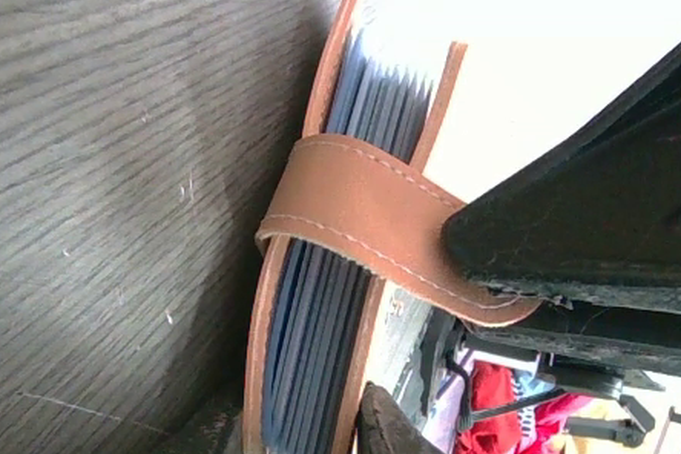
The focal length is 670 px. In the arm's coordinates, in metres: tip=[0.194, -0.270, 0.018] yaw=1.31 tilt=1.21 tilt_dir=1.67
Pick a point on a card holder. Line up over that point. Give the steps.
Card holder: at (359, 206)
Where the gripper would land: (241, 376)
Offset right in the picture ≈ -0.006 m (as if seen from straight overhead; perspective puts the point's pixel right of the landing spot)
Offset up in the picture ≈ 0.048 m
Picture right, in the arm's axes = (cos(yaw), sin(yaw)) = (cos(1.31), sin(1.31)) = (0.258, 0.966)
Picture up, in the arm's axes = (-sin(yaw), cos(yaw)) = (-0.966, 0.258)
Move = offset right × picture right + offset up × picture up = -0.006 × (0.258, 0.966) + 0.048 × (-0.966, 0.258) = (-0.048, 0.007) m
Goal = tip + move = (0.194, -0.270) + (-0.048, 0.007) = (0.146, -0.263) m
Distance to move = √((-0.048)² + 0.007²) = 0.049 m
Already lined up (within 0.02 m)? 0.049 ≥ 0.02, so no
